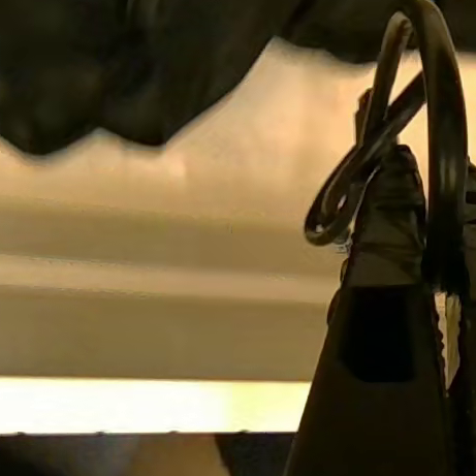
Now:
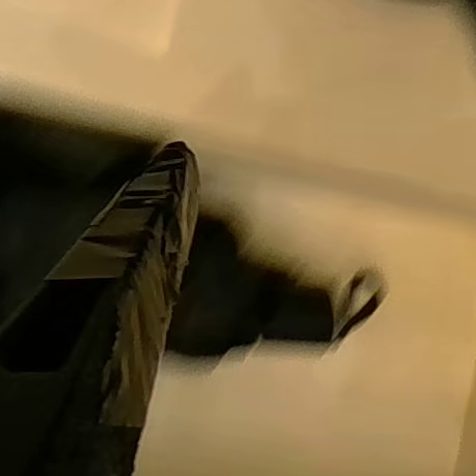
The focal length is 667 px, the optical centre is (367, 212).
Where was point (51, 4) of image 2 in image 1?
out of view
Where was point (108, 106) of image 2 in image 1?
out of view
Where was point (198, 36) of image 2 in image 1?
out of view
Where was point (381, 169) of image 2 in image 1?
out of view
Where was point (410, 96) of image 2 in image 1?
out of view
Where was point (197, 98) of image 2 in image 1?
out of view
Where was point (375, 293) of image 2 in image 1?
out of view
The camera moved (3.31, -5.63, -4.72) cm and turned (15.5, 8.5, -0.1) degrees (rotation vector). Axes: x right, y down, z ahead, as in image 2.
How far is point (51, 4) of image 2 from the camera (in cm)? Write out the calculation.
Same point in image 1: out of view, so can't triangulate
Estimated depth ≈ 19.8 cm
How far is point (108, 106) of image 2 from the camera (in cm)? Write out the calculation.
Same point in image 1: out of view, so can't triangulate
Estimated depth ≈ 20.7 cm
